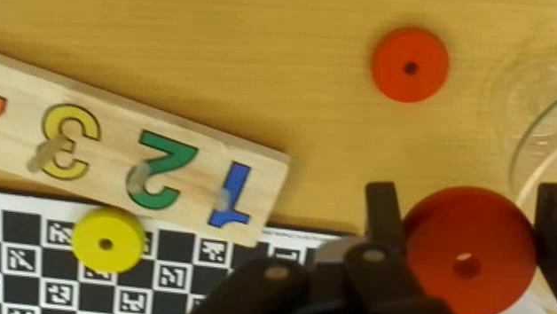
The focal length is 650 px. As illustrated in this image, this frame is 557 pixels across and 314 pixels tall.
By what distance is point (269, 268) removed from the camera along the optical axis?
0.120 m

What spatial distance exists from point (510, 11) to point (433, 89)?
0.167ft

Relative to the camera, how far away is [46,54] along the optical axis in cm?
31.9

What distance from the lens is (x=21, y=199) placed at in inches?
13.85

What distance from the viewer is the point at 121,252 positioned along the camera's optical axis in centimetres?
35.2

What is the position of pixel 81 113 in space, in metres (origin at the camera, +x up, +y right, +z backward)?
(0.020, -0.091, -0.317)

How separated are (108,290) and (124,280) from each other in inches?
0.43

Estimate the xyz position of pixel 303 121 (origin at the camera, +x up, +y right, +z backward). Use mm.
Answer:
(18, 13, -329)

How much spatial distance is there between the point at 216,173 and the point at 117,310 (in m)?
0.111

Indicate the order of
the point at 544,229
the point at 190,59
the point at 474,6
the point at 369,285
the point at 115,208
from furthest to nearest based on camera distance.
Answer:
the point at 115,208, the point at 190,59, the point at 474,6, the point at 544,229, the point at 369,285

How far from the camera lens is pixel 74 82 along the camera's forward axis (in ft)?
1.043

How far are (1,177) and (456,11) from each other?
244 millimetres

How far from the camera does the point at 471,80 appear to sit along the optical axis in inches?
12.28

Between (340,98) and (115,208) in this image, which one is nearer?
(340,98)

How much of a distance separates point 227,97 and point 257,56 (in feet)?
0.087

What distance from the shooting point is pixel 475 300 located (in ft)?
0.548

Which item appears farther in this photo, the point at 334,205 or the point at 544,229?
the point at 334,205

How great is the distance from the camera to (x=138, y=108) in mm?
318

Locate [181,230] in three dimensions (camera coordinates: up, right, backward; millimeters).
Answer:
(-39, -51, -356)

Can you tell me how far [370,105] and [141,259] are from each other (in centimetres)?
15.0

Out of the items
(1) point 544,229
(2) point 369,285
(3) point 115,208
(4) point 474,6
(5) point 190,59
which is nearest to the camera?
(2) point 369,285

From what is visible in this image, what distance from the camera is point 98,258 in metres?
0.354
